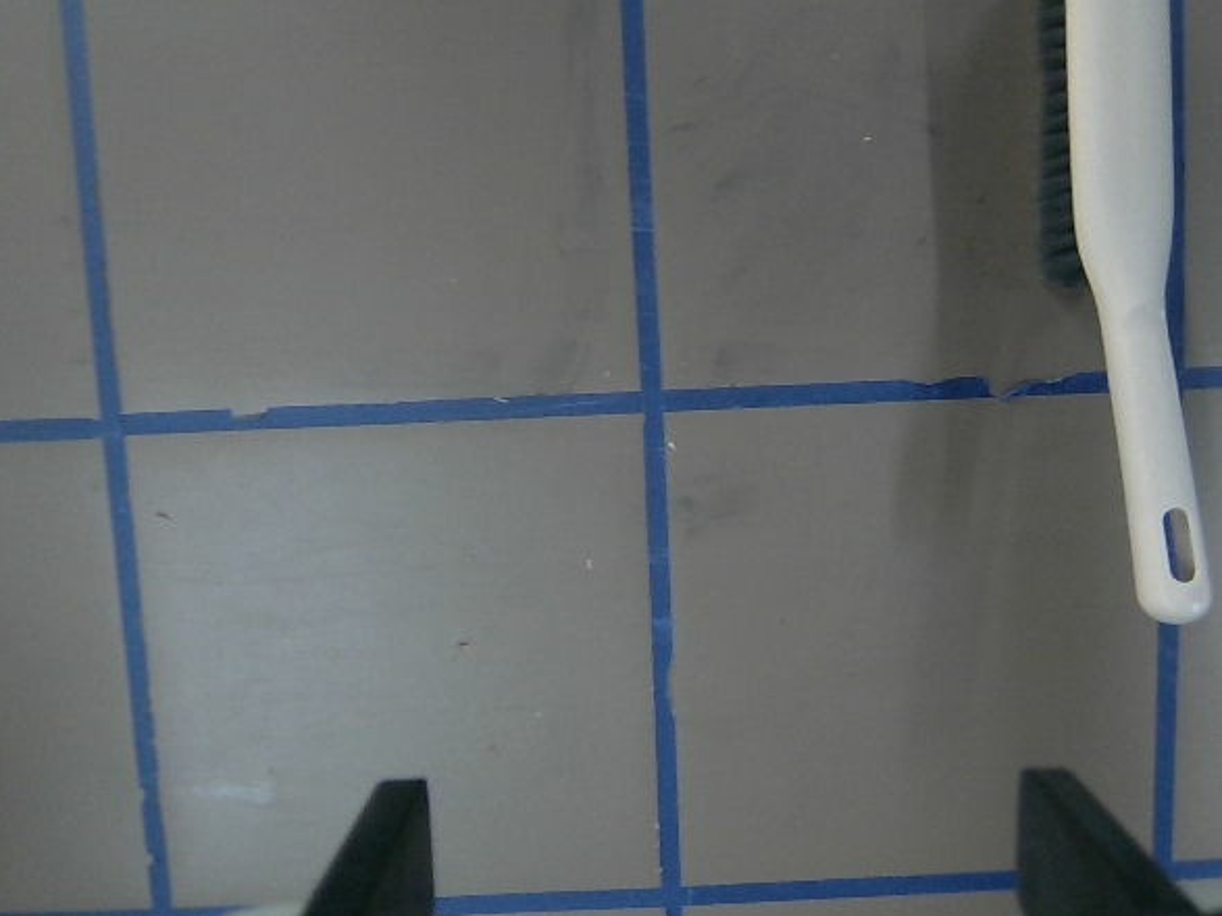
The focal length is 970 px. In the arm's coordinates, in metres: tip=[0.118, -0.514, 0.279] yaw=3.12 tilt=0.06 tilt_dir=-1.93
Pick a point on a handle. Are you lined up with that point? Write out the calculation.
Handle: pixel (1168, 544)
Where the gripper would land: (667, 547)
Offset right in the image ≈ 0.186 m
Offset up in the image ≈ 0.009 m
Image right, in the arm's axes = (cos(yaw), sin(yaw)) = (cos(3.12), sin(3.12)) = (-1.000, 0.022)
Image up, in the arm's axes = (-sin(yaw), cos(yaw)) = (-0.022, -1.000)
Move = offset right · image right + offset up · image up = 0.186 · (-1.000, 0.022) + 0.009 · (-0.022, -1.000) = (-0.186, -0.005) m
Target = tip + move = (0.118, -0.514) + (-0.186, -0.005) = (-0.068, -0.519) m
Length of the move = √((-0.186)² + (-0.005)²) = 0.186 m
Lined up (within 0.02 m)? 0.186 ≥ 0.02, so no
